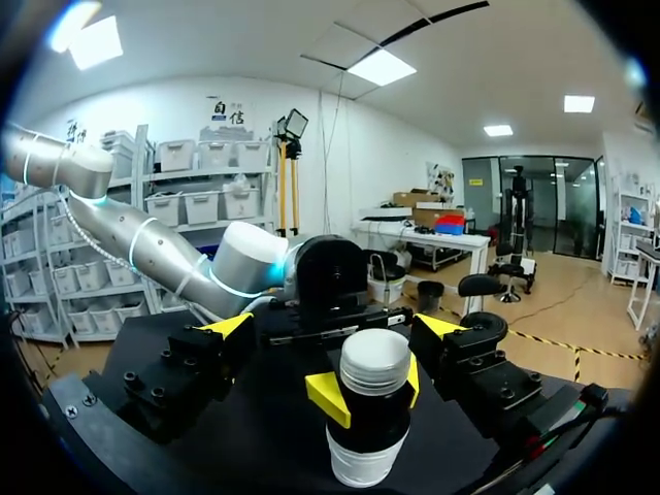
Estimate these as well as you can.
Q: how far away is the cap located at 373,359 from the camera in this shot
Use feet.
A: 0.3
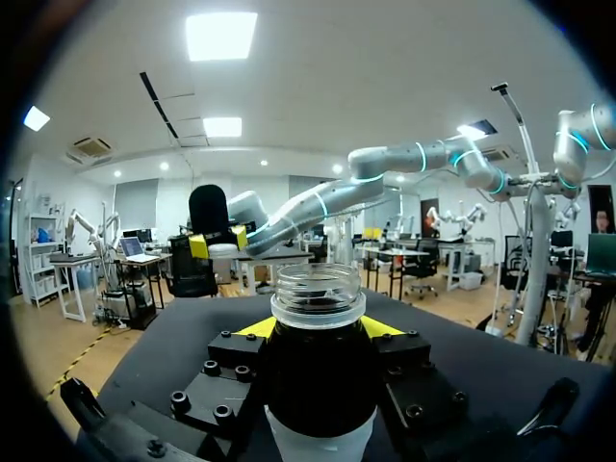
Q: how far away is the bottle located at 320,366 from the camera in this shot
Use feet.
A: 0.3
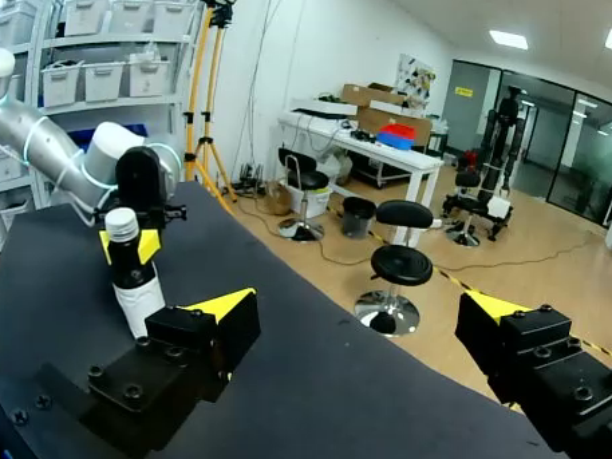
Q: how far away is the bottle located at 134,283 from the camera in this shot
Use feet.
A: 0.9
